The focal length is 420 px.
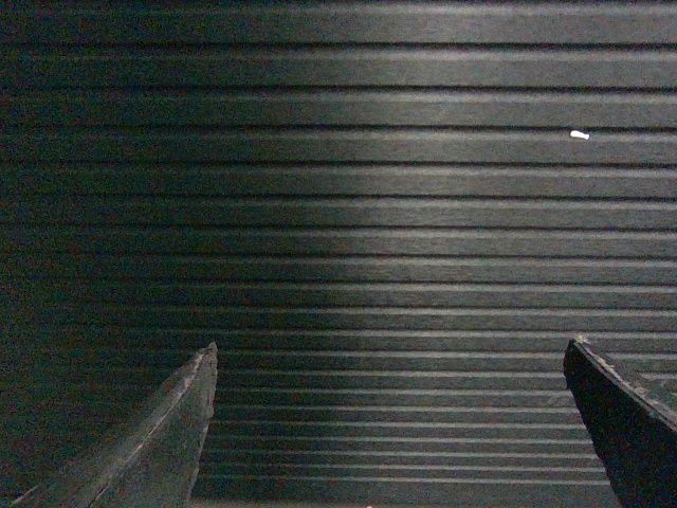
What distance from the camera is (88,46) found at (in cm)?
24.3

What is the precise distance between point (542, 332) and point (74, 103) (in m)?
0.370

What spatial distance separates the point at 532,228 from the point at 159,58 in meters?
0.263

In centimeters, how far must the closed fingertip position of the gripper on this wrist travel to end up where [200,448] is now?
4.5

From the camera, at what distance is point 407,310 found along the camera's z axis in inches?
13.24

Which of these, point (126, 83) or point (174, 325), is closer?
point (126, 83)

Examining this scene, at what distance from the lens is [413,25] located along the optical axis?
0.773 feet

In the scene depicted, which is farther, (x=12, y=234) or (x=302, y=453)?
(x=302, y=453)

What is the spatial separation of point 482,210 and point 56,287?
0.325 m

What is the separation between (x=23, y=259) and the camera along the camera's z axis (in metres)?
0.316

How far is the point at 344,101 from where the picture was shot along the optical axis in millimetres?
256

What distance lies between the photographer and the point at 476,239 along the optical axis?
30.3 cm

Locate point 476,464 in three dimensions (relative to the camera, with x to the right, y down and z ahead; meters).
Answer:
(0.129, 0.202, 0.423)

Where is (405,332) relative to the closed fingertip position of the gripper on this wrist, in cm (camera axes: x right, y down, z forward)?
(3.8, 3.4, 24.5)

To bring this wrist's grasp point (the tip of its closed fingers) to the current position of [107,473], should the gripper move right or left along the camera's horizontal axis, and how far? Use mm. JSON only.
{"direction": "left", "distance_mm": 46}

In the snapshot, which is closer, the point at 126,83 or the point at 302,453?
the point at 126,83

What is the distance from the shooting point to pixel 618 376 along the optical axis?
3.24 inches

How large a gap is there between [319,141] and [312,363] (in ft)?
0.615

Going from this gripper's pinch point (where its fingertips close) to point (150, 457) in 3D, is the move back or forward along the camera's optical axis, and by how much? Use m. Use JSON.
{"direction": "back", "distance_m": 0.029}

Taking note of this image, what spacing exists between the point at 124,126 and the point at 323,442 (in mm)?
320

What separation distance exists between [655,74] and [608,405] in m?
0.252

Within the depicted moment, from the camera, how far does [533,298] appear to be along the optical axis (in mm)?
328

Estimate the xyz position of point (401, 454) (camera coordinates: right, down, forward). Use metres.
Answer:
(0.053, 0.190, 0.419)

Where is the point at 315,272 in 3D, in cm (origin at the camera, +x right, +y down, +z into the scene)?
(-2.4, 0.8, 32.0)

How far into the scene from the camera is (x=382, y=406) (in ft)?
1.266
